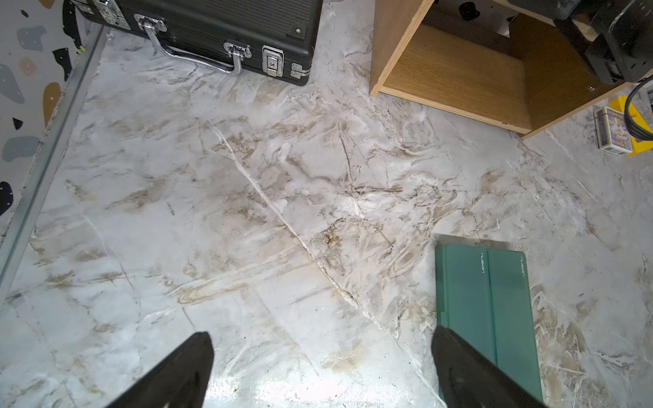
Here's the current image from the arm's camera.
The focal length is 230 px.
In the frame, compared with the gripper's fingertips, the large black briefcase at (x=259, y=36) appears higher.
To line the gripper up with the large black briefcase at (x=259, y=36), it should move 7.7 cm to the left and 14.1 cm up.
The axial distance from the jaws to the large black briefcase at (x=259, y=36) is 27.8 cm.
